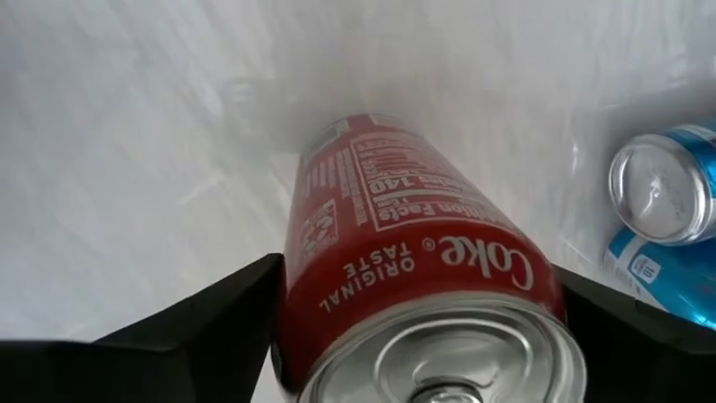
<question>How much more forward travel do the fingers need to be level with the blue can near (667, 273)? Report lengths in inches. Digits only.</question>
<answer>2.0</answer>
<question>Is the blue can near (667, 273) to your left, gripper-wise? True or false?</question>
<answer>False</answer>
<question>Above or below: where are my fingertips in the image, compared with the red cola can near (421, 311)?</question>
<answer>Above</answer>
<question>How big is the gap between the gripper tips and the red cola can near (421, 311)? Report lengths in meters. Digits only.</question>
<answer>0.046</answer>
